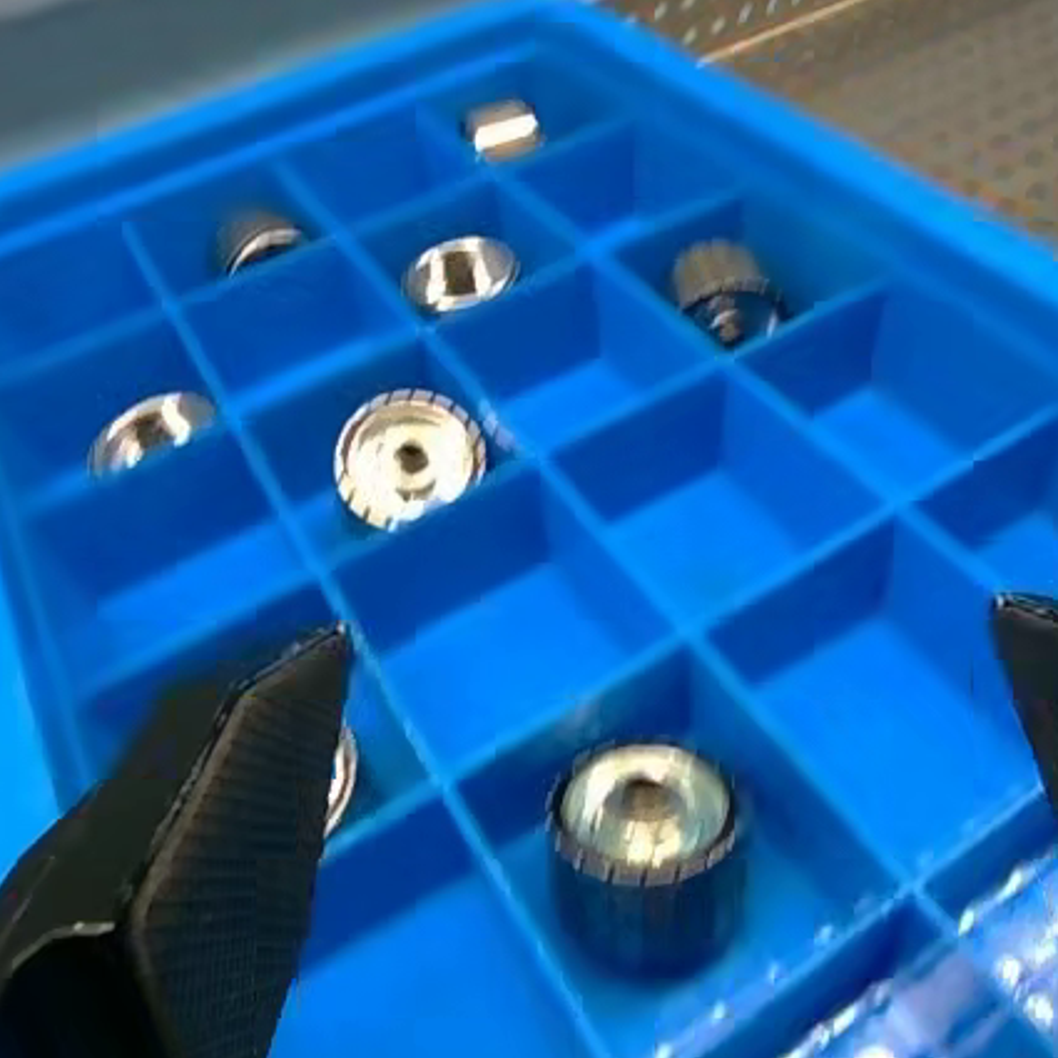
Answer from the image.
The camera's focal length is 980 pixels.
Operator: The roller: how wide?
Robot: ~3.3 centimeters.
